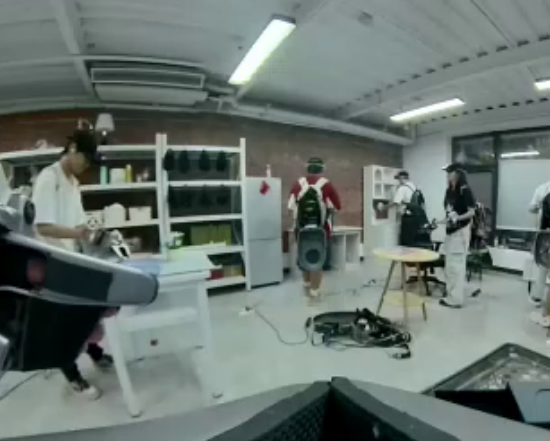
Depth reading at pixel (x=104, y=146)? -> Approx. 2.86 m
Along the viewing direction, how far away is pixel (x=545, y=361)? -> Approx. 0.51 m
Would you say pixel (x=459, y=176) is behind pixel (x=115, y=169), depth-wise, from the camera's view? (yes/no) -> No
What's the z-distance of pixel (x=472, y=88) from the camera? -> Approx. 3.08 m
